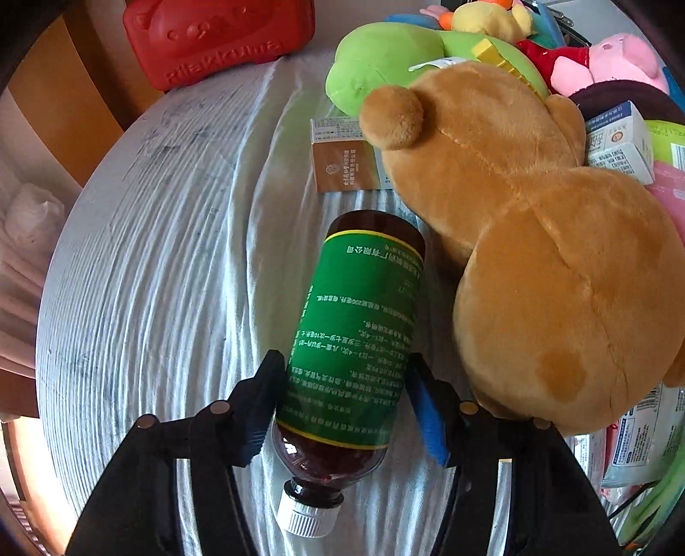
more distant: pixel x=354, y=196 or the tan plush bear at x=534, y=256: pixel x=354, y=196
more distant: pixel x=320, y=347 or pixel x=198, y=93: pixel x=198, y=93
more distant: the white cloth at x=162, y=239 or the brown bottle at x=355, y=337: the white cloth
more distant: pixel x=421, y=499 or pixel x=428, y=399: pixel x=421, y=499
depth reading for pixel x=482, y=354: 3.2 inches
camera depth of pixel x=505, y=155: 2.7 inches
